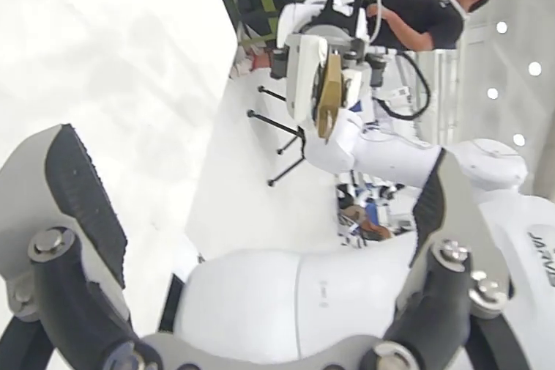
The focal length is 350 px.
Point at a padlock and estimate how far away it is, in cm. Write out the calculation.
Position in the image: (331, 97)
Edges: (322, 139), (338, 55)
Apparent size = sqrt((338 - 322)^2 + (139 - 55)^2) = 86 px
Real size ≈ 5.3 cm
Depth = focal length * real size / apparent size = 350 * 5.3 / 86 = 21.6 cm
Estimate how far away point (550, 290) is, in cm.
37.1
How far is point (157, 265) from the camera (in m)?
0.434
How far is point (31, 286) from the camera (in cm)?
7.5
